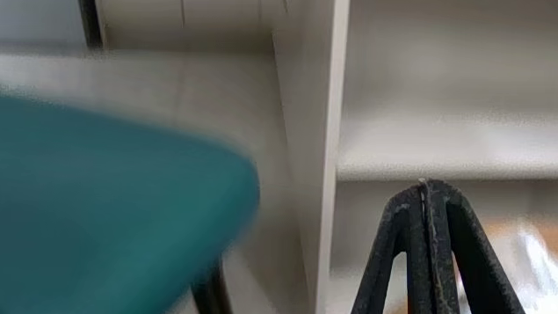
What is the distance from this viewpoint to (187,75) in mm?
2382

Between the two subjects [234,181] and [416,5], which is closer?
[234,181]

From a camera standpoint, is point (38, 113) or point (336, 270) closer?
point (38, 113)

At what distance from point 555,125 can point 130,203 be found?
81.7 centimetres

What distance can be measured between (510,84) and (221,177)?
83.6 cm

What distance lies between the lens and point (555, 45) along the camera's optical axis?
1.123m

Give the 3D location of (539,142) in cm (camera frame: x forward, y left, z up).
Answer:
(93.3, -45.3, 2.7)

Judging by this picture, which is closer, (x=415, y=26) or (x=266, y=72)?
(x=415, y=26)

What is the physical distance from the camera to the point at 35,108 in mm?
642

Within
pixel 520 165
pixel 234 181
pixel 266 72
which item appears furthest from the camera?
pixel 266 72

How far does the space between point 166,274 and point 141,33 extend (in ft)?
7.624

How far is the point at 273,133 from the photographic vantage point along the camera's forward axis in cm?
197.3

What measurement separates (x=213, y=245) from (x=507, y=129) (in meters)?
0.678

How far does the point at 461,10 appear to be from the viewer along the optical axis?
108.8cm

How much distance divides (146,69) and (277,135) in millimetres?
743

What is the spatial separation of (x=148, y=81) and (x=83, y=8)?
0.443m

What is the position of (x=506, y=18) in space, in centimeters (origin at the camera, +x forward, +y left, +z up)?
(109.7, -45.3, 27.7)

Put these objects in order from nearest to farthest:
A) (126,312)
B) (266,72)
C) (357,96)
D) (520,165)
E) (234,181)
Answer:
(126,312) < (234,181) < (520,165) < (357,96) < (266,72)

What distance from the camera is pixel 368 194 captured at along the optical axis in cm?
128.4

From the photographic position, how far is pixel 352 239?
124.6 cm

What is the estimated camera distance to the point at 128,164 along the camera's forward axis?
55.0 centimetres

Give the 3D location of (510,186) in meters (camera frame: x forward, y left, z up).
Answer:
(1.301, -0.561, -0.068)

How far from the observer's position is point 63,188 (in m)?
0.513
